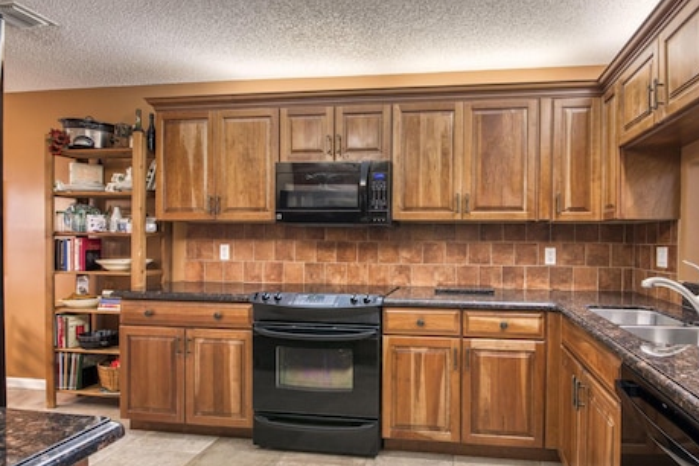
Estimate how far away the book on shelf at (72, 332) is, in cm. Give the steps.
Endpoints: (54, 329), (90, 329)
True size ≈ 25.6 cm
Size in pixels = 90 − 54 = 36 px
Focal length ≈ 450 px
Depth = focal length × true size ÷ size in pixels = 450 × 25.6 ÷ 36 = 320.0 cm
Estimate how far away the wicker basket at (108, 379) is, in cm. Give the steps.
Endpoints: (111, 361), (111, 393)
True size ≈ 21.9 cm
Size in pixels = 393 − 361 = 32 px
Depth = focal length × true size ÷ size in pixels = 450 × 21.9 ÷ 32 = 308.0 cm
